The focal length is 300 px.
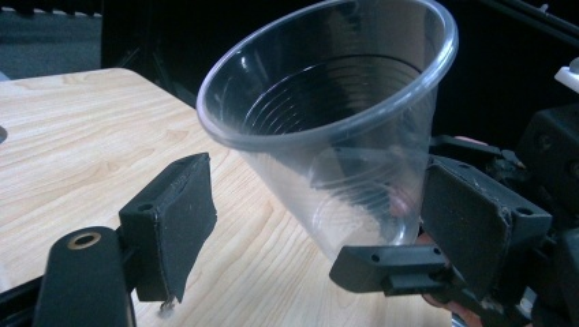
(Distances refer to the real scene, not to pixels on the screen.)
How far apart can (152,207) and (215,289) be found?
19.7 centimetres

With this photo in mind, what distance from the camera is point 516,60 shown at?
2.105 feet

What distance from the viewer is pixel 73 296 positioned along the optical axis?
0.07m

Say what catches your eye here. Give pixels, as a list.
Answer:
- cup (328,136)

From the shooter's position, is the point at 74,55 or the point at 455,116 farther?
the point at 74,55

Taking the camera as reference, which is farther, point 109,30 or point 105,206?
point 109,30

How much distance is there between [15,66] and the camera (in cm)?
133.9

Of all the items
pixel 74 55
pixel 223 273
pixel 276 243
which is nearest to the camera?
pixel 223 273

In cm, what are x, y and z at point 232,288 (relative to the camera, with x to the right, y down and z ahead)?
(-5.1, 11.2, 26.6)

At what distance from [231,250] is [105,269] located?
23.1cm

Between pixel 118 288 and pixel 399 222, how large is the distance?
7.7 cm

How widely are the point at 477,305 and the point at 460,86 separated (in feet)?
2.50

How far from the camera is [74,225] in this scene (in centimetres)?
25.4

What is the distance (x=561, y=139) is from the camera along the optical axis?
0.12 metres

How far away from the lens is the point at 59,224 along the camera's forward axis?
0.821 ft

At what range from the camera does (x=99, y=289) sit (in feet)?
0.22

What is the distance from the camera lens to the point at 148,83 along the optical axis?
0.49 meters

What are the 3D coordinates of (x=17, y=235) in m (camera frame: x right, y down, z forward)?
(-0.213, 0.056, 0.231)
